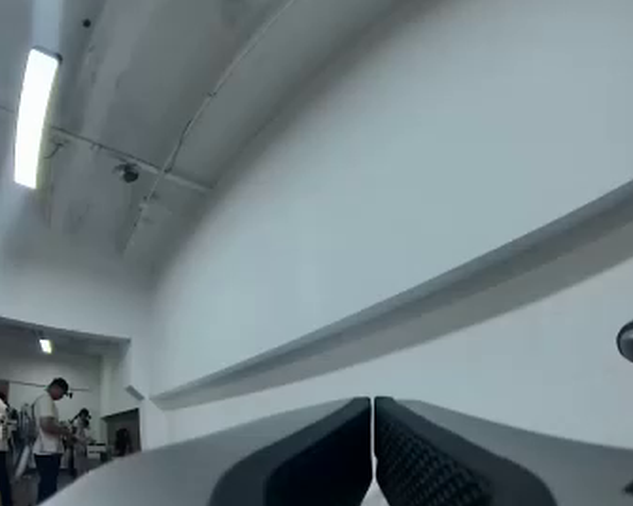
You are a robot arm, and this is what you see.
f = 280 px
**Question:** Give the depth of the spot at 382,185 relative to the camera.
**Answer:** 1.047 m.

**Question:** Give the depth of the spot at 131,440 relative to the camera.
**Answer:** 3.499 m.

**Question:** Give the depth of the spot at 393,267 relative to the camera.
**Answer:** 0.914 m.

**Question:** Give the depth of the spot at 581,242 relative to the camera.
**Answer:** 0.619 m.

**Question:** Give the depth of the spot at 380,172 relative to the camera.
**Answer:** 1.076 m.

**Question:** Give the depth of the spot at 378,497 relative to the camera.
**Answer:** 0.471 m.

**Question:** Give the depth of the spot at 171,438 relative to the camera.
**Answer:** 2.386 m.

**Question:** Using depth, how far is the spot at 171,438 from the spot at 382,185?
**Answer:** 2.972 m.

